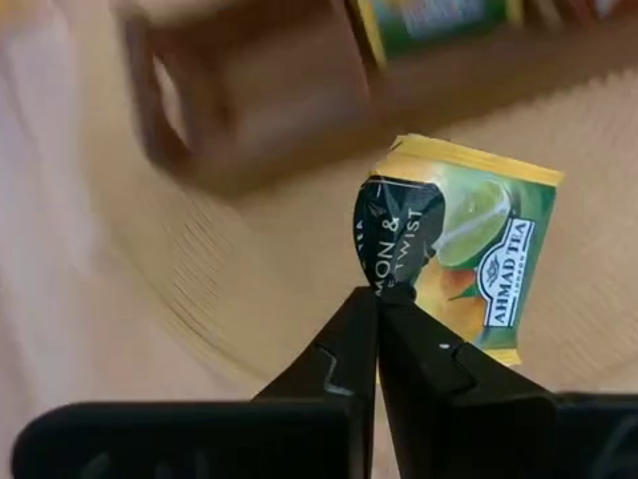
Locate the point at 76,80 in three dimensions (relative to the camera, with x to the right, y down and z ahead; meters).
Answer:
(-0.143, -0.094, 0.261)

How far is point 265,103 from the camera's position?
21.5 cm

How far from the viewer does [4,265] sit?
261 mm

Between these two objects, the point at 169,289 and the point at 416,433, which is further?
the point at 169,289

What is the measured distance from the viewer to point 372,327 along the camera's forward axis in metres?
0.08

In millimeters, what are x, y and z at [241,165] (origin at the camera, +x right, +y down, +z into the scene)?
(-38, -37, 218)

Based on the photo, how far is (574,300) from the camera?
171mm

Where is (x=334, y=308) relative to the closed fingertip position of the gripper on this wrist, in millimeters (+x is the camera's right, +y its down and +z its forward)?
(-9, 14, 92)

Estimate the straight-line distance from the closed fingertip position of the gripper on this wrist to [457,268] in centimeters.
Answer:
2.5

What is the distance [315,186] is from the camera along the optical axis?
0.684 ft

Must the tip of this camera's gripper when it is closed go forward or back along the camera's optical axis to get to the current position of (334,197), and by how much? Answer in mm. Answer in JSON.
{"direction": "forward", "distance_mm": 97}

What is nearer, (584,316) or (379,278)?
(379,278)

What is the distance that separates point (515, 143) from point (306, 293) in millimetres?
116

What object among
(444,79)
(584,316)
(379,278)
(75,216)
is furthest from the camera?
(75,216)

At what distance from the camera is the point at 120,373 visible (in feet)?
0.76

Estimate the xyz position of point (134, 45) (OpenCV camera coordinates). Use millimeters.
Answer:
(-72, -76, 171)

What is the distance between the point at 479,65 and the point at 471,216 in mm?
111

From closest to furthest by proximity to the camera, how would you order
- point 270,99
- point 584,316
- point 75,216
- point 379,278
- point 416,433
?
point 416,433, point 379,278, point 584,316, point 270,99, point 75,216

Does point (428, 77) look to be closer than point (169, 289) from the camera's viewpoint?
Yes

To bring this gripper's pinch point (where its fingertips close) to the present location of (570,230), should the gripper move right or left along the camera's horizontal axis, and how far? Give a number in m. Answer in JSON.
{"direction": "right", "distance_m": 0.089}

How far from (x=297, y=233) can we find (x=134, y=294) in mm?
96

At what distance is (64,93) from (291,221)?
0.545 feet

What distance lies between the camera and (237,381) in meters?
0.21

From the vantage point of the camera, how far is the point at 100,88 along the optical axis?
10.03 inches

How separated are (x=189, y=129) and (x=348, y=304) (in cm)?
13.2

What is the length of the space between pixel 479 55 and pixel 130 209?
19.3 cm

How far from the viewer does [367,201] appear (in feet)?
0.35
